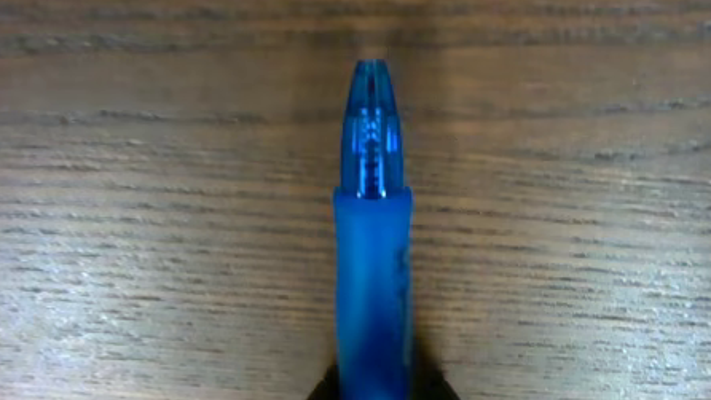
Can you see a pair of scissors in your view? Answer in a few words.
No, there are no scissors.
Range to the spot at pixel x=432, y=129? (in cm)
7.5 cm.
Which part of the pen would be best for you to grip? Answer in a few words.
Its thicker, opaque barrel.
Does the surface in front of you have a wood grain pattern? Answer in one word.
Yes
